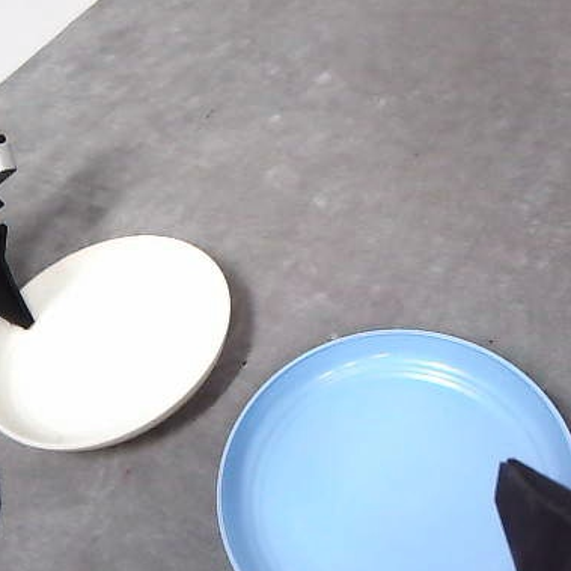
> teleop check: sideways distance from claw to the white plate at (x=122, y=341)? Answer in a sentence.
It comes to 96 millimeters to the left.
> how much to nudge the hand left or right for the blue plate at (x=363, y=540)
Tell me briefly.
Around 65 millimeters to the right.
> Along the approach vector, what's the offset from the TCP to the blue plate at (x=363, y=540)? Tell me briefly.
206 millimeters along the approach axis.
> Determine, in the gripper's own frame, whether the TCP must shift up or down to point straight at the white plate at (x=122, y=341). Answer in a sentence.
You'd move down.
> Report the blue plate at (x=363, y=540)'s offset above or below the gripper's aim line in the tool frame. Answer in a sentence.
Go 180 millimeters down.
